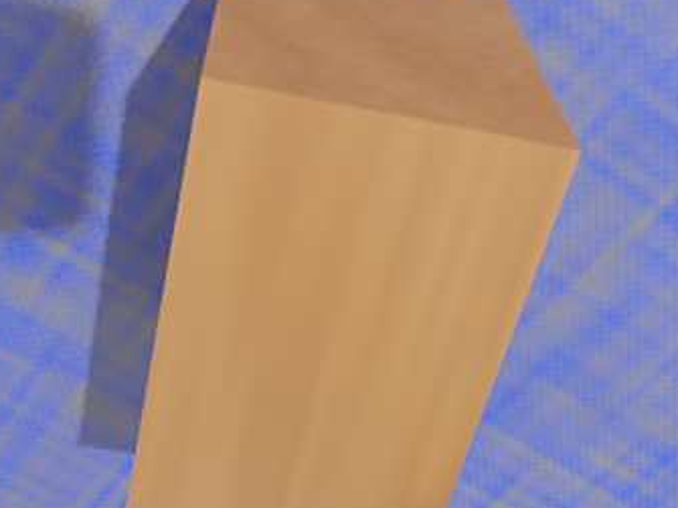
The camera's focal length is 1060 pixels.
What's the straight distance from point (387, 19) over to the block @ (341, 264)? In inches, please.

1.4 inches

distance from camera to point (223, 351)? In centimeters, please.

12.7 centimeters

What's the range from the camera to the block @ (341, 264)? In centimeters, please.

12.0 centimeters

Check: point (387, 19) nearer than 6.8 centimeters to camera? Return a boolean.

false

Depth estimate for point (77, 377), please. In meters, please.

0.197 meters

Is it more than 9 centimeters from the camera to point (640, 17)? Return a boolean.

true

